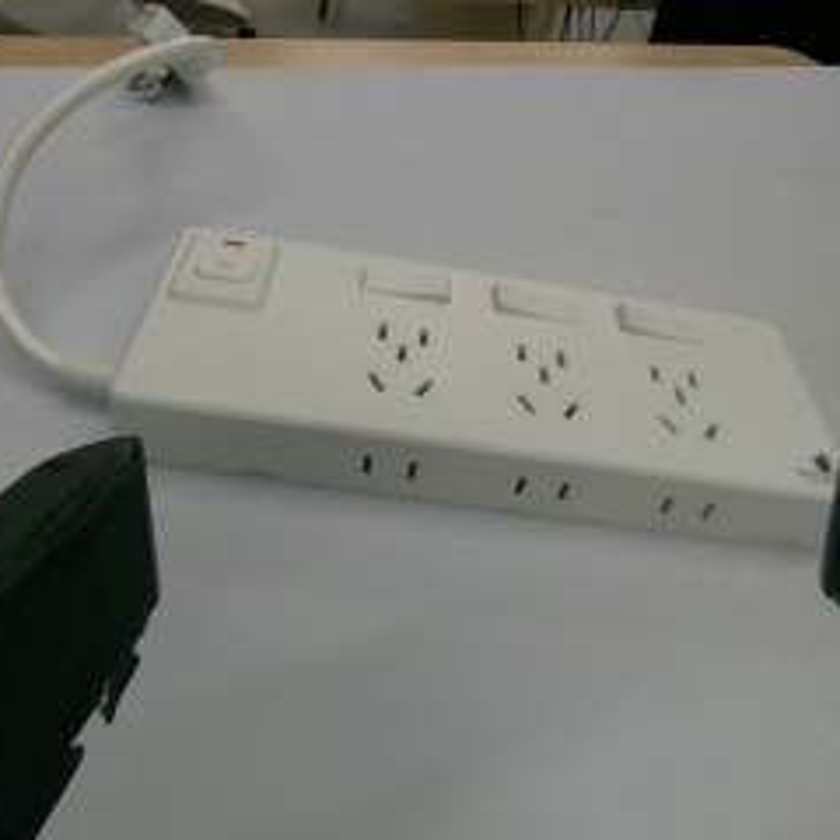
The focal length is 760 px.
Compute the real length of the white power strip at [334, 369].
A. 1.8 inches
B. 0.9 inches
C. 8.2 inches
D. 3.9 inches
C
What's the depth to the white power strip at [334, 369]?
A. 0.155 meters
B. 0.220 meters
B
